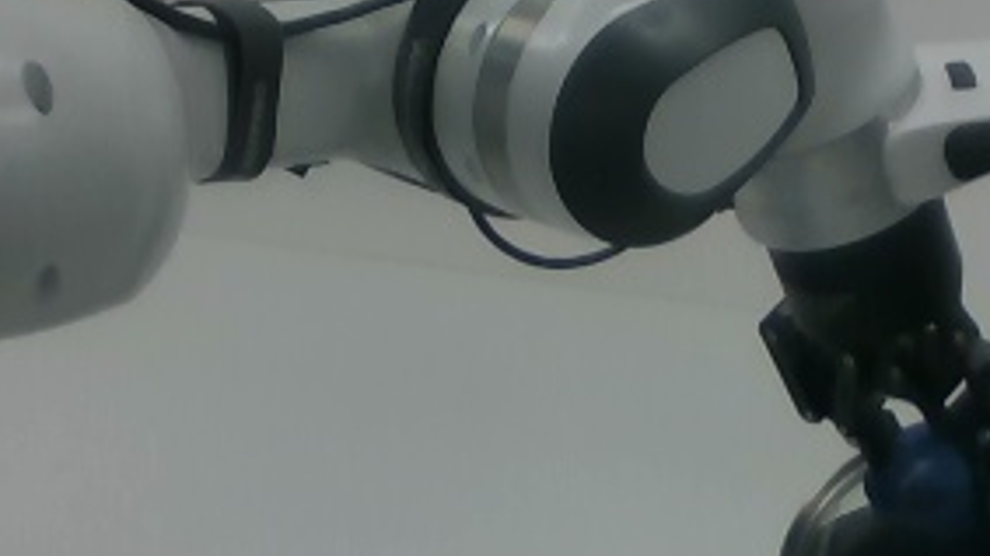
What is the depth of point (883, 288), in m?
0.847
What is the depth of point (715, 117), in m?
0.736
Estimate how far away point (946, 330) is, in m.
0.867
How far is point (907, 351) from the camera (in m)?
0.887
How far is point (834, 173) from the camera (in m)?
0.807
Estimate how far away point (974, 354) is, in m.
0.869
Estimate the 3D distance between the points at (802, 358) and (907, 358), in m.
0.072
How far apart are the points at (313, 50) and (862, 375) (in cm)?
28.4
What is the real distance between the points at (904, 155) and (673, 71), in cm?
13.0
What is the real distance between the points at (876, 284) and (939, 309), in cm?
3.3
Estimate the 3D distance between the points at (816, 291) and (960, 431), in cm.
9.5
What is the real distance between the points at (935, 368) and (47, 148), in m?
0.423
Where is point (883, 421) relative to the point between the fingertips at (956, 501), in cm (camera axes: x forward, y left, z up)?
0.1, 3.3, 3.6
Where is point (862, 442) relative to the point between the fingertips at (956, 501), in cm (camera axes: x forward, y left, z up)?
0.0, 4.3, 2.7
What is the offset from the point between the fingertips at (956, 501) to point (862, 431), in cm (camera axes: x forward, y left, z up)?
-1.1, 4.4, 3.2
